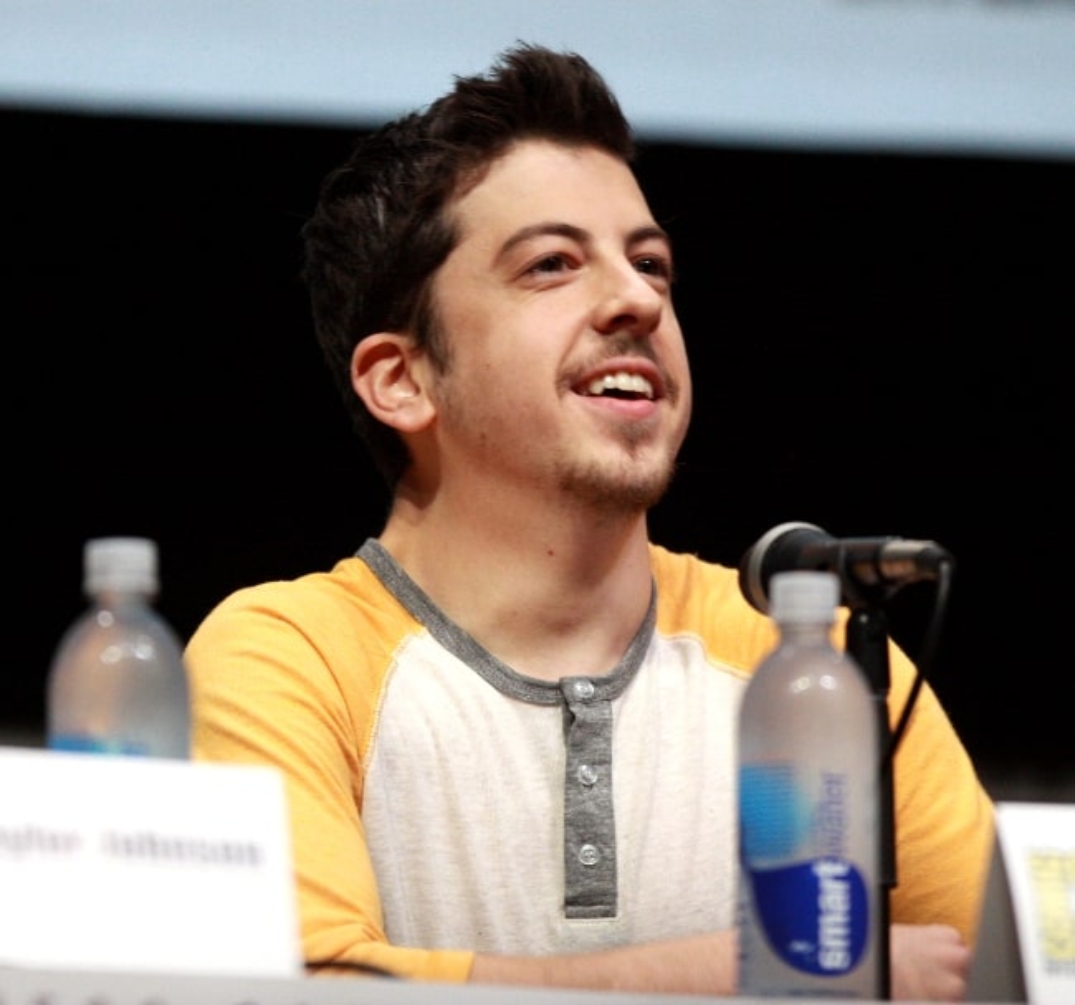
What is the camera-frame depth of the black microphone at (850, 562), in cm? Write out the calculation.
Edges: (738, 573), (952, 563)
Real size across the line of sight ≈ 10.1 cm
Size in pixels = √((952 - 738)² + (573 - 563)²) = 214 px
Focal length ≈ 9530 px
Distance from the camera = focal length × real size / size in pixels = 9530 × 10.1 / 214 = 449.8 cm
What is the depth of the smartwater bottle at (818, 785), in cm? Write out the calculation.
Edges: (811, 572), (808, 996)
Real size across the line of sight ≈ 19.6 cm
Size in pixels = √((811 - 808)² + (996 - 572)²) = 424 px
Distance from the camera = focal length × real size / size in pixels = 9530 × 19.6 / 424 = 440.5 cm
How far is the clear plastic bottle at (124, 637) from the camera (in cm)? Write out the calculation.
Edges: (118, 536), (117, 755)
Real size across the line of sight ≈ 10.4 cm
Size in pixels = √((118 - 117)² + (755 - 536)²) = 219 px
Distance from the camera = focal length × real size / size in pixels = 9530 × 10.4 / 219 = 452.6 cm
